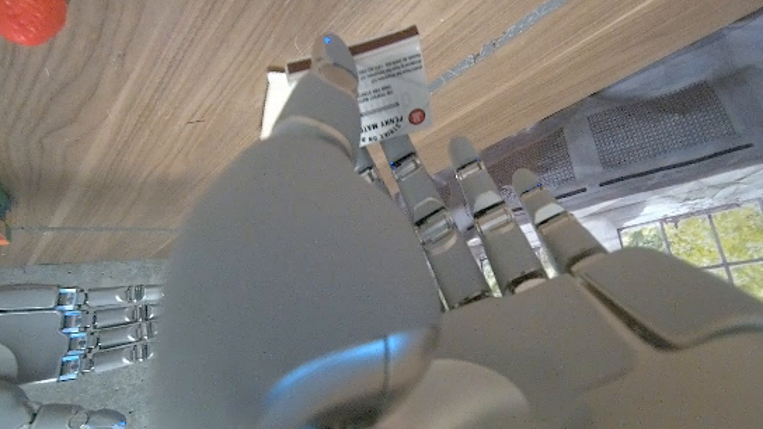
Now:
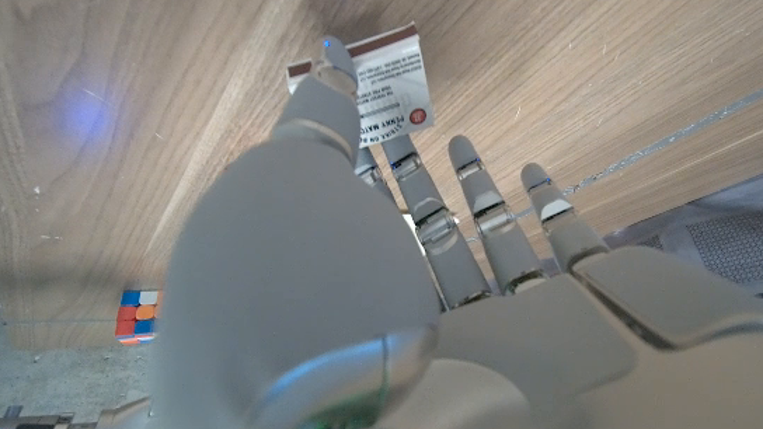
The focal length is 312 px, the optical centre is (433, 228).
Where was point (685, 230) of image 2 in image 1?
[585, 121]
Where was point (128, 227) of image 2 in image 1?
out of view
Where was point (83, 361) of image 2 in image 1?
out of view
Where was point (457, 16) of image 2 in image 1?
out of view
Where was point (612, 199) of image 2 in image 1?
[518, 81]
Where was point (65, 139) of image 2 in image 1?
out of view
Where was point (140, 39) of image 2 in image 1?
out of view
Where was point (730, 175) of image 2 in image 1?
[626, 61]
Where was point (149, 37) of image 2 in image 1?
out of view
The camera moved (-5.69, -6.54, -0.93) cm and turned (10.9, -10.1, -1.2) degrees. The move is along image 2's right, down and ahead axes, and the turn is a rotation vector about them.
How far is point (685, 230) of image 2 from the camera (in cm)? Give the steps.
Match in image 1: (585, 121)
Lens distortion: small, but non-square pixels can throw off triangulation
Depth by eye ≈ 50.6 cm
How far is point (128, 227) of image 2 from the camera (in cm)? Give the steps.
Match in image 1: out of view, so can't triangulate
Depth by eye ≈ 28.6 cm
